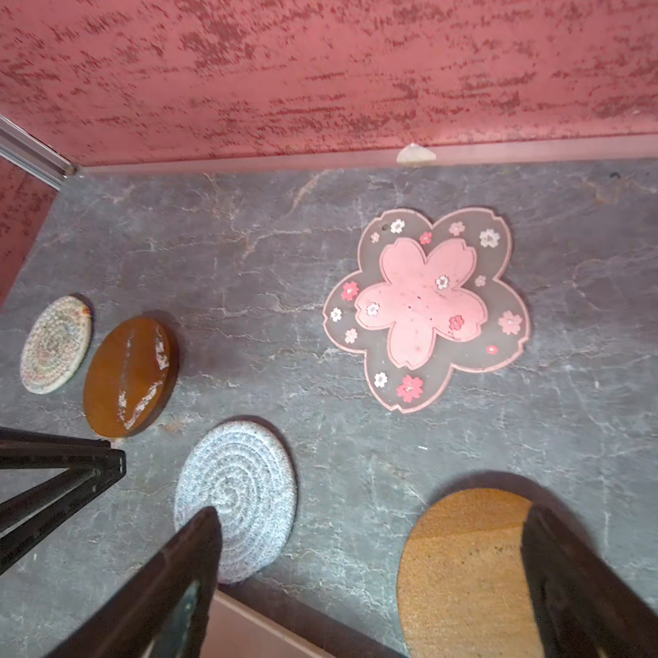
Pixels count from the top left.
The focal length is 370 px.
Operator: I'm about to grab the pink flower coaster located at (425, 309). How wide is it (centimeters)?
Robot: 14.4 centimeters
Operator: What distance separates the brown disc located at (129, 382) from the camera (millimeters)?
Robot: 348 millimeters
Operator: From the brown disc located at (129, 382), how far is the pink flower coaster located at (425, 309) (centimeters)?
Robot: 28.4 centimeters
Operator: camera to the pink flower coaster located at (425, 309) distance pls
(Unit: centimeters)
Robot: 27.6 centimeters
